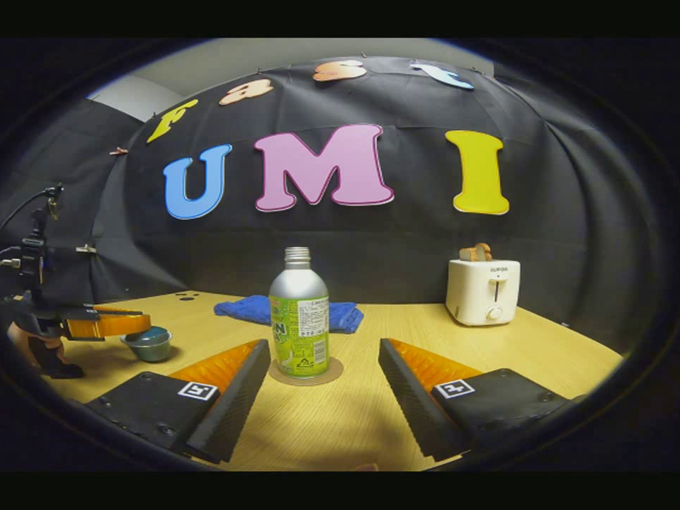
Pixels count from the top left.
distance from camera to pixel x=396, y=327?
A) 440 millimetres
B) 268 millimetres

A

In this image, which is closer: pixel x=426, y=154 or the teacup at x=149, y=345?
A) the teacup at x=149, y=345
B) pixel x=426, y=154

A

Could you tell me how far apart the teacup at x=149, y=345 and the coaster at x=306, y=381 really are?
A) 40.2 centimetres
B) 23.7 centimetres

B

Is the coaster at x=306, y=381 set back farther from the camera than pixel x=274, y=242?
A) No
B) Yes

A

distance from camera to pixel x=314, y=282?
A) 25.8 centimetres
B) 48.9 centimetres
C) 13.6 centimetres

A

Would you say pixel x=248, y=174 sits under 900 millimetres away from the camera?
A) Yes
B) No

A

